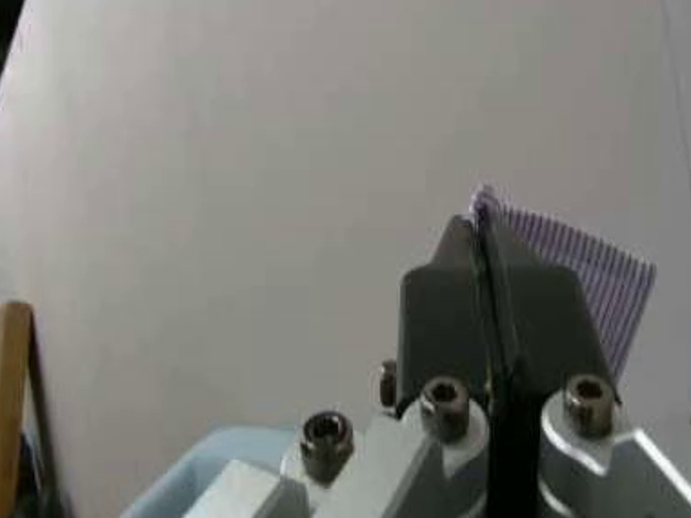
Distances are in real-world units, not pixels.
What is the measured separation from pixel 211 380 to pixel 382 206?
0.833 metres

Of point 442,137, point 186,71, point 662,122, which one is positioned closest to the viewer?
point 662,122

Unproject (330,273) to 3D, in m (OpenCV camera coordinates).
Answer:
(-0.025, 0.019, 1.087)

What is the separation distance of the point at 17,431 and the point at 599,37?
11.832 feet

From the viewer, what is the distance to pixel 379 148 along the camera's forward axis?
3.036 ft

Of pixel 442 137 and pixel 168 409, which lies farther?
pixel 168 409

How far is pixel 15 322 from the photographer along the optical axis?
3568 mm

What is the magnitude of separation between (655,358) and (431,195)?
0.360 meters

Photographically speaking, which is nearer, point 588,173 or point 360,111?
point 588,173

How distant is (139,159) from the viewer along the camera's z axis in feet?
5.953

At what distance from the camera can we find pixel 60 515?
348.6cm

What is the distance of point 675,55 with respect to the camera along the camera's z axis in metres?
0.531

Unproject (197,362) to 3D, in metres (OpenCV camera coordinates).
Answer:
(-0.396, 0.211, 1.666)

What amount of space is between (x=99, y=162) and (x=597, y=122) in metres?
1.881

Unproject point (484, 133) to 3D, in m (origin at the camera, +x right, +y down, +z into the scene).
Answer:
(0.182, -0.123, 0.753)

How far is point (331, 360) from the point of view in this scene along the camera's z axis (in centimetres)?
111.9

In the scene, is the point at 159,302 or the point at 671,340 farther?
the point at 159,302

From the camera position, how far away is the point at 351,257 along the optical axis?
102.2cm

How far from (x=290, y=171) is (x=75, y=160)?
5.068ft

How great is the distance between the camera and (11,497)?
3331 mm

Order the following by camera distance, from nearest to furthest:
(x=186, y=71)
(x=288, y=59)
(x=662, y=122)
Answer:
(x=662, y=122)
(x=288, y=59)
(x=186, y=71)

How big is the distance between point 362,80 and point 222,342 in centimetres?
74.8

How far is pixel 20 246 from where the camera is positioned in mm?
3491
